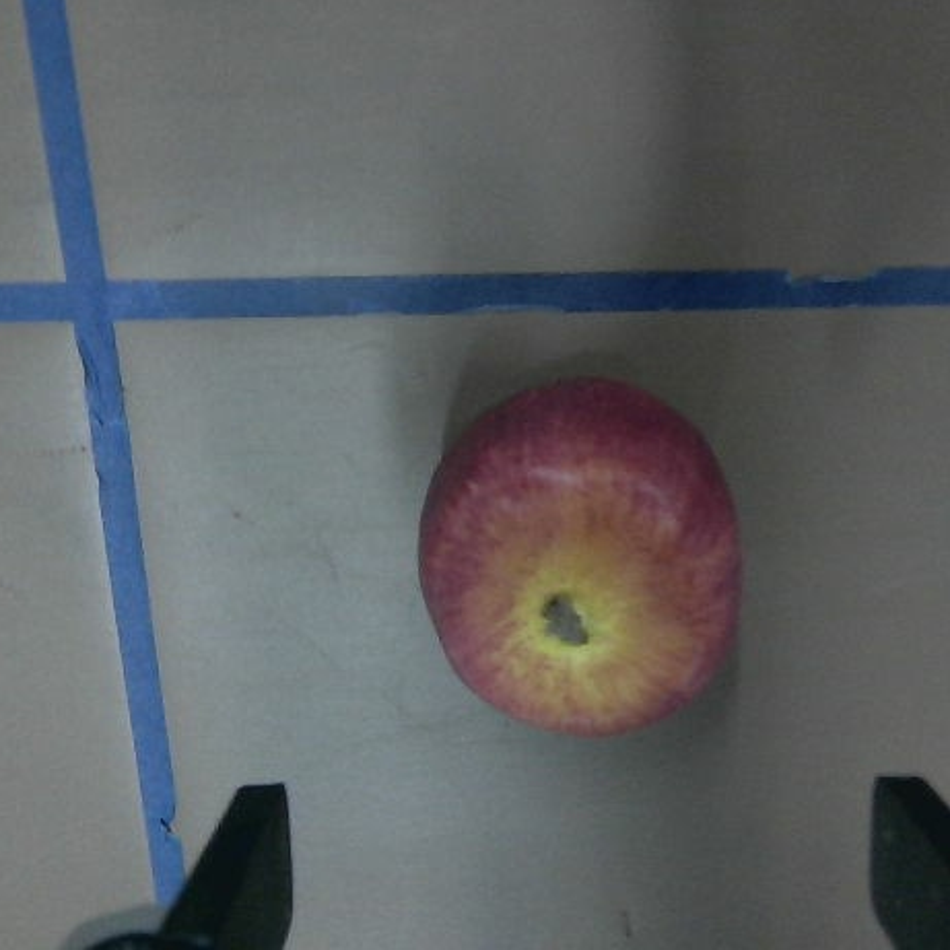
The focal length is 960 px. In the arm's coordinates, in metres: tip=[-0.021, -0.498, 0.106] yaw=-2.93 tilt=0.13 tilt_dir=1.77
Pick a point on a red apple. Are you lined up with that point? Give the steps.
Red apple: pixel (582, 555)
Spot straight below the gripper: (560, 682)
Error right in the picture ≈ 0.004 m
Error up in the picture ≈ 0.028 m
Picture right, in the arm's axes = (cos(yaw), sin(yaw)) = (cos(-2.93), sin(-2.93)) = (-0.978, -0.210)
Picture up, in the arm's axes = (-sin(yaw), cos(yaw)) = (0.210, -0.978)
Move = error right × picture right + error up × picture up = 0.004 × (-0.978, -0.210) + 0.028 × (0.210, -0.978) = (0.002, -0.028) m
Goal = tip + move = (-0.021, -0.498) + (0.002, -0.028) = (-0.019, -0.526) m
Distance to move = √(0.002² + (-0.028)²) = 0.028 m
Lined up (within 0.02 m)? 0.028 ≥ 0.02, so no
